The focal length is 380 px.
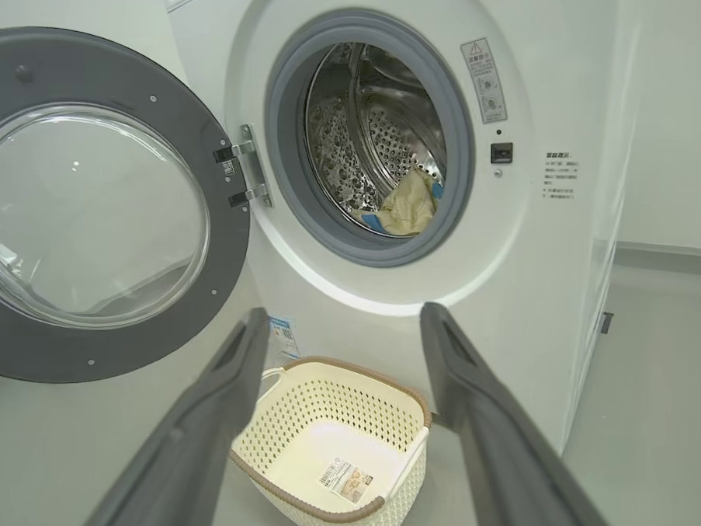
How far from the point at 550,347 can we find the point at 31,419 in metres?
1.143

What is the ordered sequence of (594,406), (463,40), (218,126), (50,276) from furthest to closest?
(594,406) → (218,126) → (50,276) → (463,40)

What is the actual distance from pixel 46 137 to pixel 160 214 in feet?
0.502

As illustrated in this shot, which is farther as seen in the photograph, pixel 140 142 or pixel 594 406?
pixel 594 406

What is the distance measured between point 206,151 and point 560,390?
0.586 m

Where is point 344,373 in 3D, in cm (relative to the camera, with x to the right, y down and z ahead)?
(-1.0, 18.9, 65.7)

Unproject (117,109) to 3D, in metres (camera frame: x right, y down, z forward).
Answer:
(-0.289, -0.191, 0.469)

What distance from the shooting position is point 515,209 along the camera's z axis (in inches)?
16.52

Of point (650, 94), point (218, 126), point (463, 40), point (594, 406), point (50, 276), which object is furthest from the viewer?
point (650, 94)

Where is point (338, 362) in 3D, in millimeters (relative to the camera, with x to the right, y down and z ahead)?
(-21, 170, 653)

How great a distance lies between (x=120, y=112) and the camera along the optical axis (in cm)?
46.9

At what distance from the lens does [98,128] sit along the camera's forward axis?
0.447 m

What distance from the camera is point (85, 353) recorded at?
1.697 feet

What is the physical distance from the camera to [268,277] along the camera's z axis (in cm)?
75.8

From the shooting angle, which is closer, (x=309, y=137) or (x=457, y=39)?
(x=457, y=39)

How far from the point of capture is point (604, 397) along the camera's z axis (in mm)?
660

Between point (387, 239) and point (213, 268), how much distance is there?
11.05 inches

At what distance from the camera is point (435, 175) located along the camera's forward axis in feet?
2.458

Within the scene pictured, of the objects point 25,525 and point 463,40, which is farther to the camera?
point 25,525

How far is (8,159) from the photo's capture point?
40.7cm

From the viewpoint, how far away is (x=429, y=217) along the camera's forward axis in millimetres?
679

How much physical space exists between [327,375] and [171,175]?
411 mm

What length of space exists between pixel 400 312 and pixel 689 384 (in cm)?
53.3
